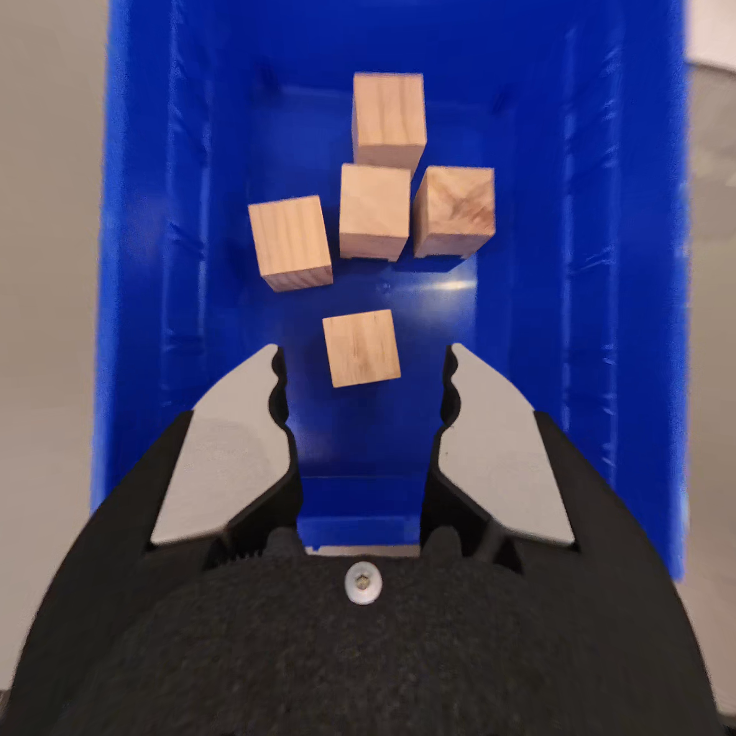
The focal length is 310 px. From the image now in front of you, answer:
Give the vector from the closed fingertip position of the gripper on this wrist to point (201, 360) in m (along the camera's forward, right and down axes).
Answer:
(0.010, -0.082, 0.006)

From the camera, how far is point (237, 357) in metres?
0.193

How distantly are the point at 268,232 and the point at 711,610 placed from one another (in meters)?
0.408

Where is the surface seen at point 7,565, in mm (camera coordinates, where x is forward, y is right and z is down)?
(193, -225, 123)

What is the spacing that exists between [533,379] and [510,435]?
13.2cm

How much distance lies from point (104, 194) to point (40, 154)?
6.71 inches

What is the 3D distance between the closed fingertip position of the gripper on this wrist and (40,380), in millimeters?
213

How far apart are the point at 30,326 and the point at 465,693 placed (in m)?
0.282

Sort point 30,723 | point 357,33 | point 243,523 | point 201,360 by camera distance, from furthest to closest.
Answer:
point 357,33 > point 201,360 > point 243,523 > point 30,723

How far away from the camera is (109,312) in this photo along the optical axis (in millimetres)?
102

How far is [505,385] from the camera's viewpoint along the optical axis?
0.325 ft

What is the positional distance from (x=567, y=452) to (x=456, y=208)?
5.92 inches

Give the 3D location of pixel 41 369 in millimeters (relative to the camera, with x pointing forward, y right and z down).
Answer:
(195, -207, 1)

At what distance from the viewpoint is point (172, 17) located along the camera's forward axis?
0.423ft

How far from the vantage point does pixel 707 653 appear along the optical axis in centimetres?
23.2

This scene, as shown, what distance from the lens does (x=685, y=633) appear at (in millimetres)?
47

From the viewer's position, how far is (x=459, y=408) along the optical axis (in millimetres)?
90

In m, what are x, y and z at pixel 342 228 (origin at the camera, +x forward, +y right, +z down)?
(0.170, -0.014, -0.077)

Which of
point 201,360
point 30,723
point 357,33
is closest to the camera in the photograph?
point 30,723

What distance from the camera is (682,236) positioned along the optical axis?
0.121 meters

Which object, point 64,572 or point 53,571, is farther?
point 53,571

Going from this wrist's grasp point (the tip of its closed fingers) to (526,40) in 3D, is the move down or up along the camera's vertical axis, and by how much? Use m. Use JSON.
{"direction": "up", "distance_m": 0.178}

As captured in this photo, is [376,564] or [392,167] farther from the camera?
[392,167]

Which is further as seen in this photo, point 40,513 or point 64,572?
point 40,513

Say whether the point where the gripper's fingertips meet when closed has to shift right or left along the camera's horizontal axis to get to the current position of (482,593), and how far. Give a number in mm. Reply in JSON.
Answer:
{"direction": "right", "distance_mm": 19}

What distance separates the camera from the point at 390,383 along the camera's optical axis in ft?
0.697

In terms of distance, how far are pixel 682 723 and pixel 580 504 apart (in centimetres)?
3.1
